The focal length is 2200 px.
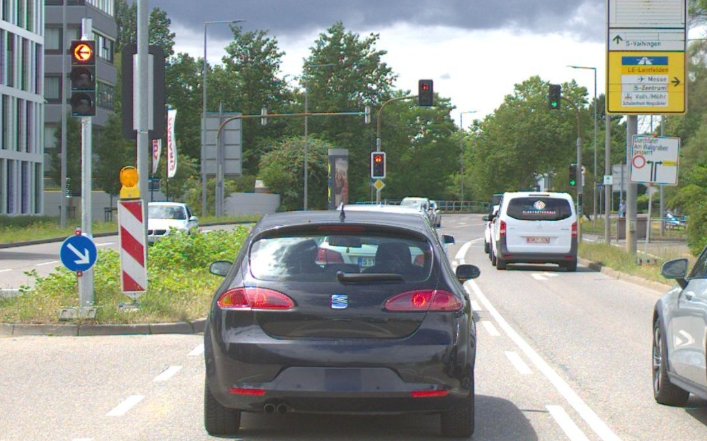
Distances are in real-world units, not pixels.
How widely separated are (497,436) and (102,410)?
314 centimetres

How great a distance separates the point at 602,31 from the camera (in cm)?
6086

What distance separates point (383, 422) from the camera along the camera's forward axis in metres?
13.4

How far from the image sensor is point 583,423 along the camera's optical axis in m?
15.3

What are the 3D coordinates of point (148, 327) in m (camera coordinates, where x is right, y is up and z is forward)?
(-2.21, -1.15, 23.89)

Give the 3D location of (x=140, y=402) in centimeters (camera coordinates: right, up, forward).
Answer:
(-157, -134, 1631)

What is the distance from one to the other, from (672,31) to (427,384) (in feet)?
160

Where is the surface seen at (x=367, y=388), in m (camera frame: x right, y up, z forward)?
(0.09, -1.00, 13.20)

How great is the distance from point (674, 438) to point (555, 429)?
3.08ft

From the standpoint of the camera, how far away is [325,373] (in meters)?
13.3

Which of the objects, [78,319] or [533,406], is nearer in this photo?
[533,406]

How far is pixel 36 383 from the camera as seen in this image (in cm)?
1812

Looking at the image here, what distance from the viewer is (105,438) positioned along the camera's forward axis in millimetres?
14039

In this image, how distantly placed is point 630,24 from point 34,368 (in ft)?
141

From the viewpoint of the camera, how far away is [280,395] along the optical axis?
13.3m

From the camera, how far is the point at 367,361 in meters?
13.1

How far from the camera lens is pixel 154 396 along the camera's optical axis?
17.0 metres

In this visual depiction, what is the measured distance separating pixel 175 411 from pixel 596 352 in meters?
7.58

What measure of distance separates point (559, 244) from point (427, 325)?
3778cm
